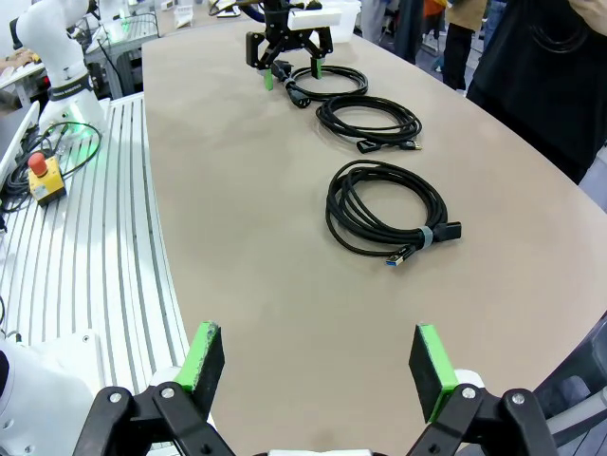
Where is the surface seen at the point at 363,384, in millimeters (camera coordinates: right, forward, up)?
(45, 248, -115)

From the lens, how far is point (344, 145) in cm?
46.3

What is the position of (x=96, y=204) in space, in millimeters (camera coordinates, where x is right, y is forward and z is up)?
(-412, 592, 60)

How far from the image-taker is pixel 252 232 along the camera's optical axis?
0.353 meters

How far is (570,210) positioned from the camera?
0.393 m

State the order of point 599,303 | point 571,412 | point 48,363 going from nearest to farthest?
1. point 599,303
2. point 48,363
3. point 571,412

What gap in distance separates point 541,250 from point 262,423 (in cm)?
35.3

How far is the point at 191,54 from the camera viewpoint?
2.465 ft

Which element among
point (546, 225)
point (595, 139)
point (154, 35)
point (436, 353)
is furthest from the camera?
point (154, 35)

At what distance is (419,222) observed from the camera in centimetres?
36.6

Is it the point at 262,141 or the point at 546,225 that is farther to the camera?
the point at 262,141

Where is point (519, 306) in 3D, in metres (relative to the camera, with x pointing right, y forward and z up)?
(0.214, 0.293, -0.071)

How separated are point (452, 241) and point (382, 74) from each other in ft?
1.527

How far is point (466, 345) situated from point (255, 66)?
1.739 feet

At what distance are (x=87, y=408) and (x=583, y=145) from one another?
1.000 m

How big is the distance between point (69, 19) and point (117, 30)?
1.381m

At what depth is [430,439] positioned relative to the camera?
0.236 feet

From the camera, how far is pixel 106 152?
2.353ft

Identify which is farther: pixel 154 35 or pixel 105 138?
pixel 154 35

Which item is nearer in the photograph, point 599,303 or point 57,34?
point 599,303

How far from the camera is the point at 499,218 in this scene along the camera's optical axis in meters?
0.377

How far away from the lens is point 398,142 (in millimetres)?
456

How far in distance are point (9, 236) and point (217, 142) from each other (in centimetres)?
52.0
